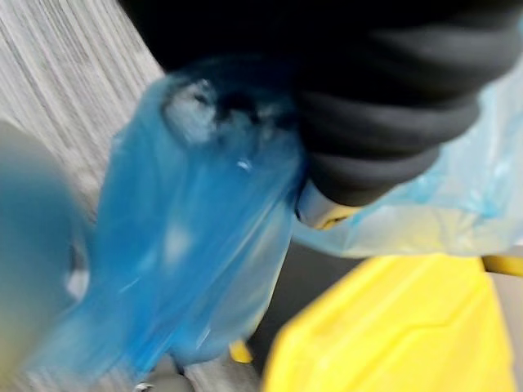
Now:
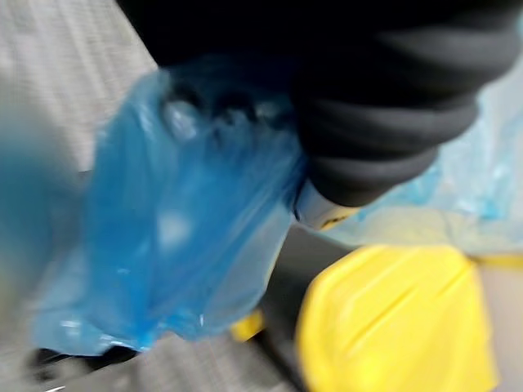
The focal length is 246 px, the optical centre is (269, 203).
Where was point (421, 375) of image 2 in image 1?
out of view
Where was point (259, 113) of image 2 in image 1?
moved
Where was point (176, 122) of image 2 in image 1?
moved
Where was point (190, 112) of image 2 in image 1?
moved
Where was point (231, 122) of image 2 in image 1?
moved
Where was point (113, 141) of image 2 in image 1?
moved
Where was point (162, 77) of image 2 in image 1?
moved
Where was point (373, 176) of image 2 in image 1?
on the gripper
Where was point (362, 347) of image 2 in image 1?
out of view
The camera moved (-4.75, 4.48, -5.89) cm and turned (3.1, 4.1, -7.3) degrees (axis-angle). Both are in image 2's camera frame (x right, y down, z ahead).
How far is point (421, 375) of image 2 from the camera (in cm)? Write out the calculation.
In image 1: out of view, so can't triangulate
Depth by eye ≈ 29.6 cm
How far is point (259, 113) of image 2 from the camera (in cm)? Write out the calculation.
In image 1: it moved, so can't triangulate
Depth by eye ≈ 8.3 cm
